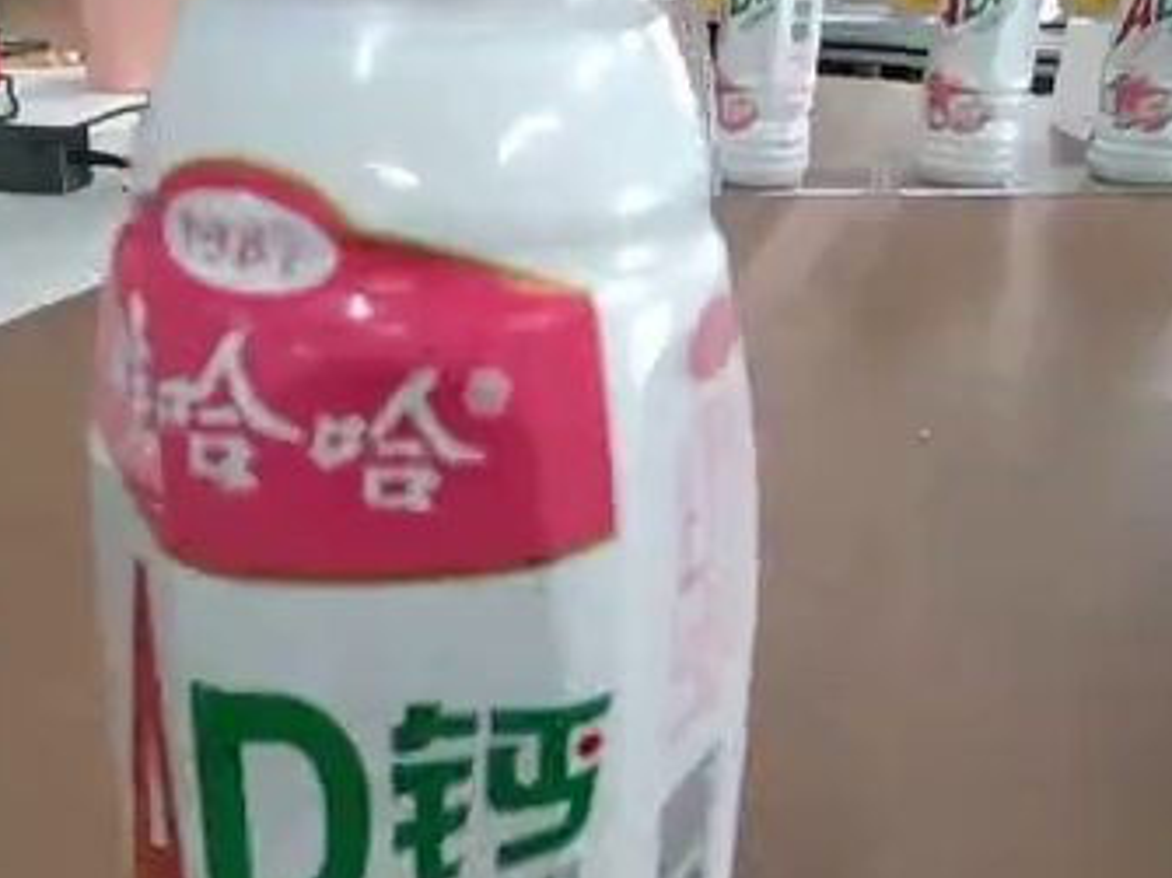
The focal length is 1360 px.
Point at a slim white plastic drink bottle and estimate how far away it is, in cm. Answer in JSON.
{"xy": [425, 445], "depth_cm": 9.8}
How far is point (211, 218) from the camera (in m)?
0.10
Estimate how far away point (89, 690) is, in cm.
33.0
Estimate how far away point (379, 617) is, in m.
0.10
